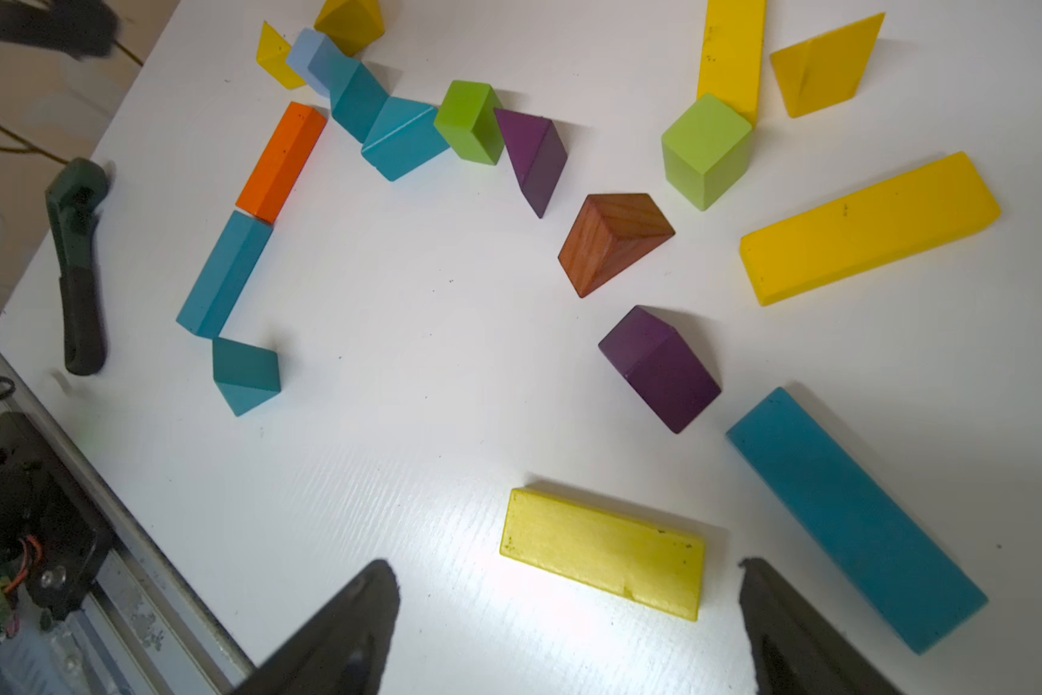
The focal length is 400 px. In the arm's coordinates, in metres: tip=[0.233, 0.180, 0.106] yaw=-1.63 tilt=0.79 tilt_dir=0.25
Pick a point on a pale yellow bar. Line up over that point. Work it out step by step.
Pale yellow bar: at (604, 550)
Going straight down, the gripper lands at: (622, 537)
Offset right in the picture: about -0.008 m
Offset up in the picture: about -0.004 m
Picture right, in the arm's axes = (cos(yaw), sin(yaw)) = (cos(-1.63), sin(-1.63)) = (-0.059, -0.998)
Picture up, in the arm's axes = (-sin(yaw), cos(yaw)) = (0.998, -0.059)
Move = offset right * picture right + offset up * picture up = -0.008 * (-0.059, -0.998) + (-0.004) * (0.998, -0.059) = (-0.004, 0.008) m
Goal = tip + move = (0.233, 0.180) + (-0.004, 0.008) = (0.229, 0.188) m
Distance to move = sqrt((-0.004)^2 + 0.008^2) = 0.009 m
Lined up before moving (within 0.02 m)? 0.009 < 0.02, so yes
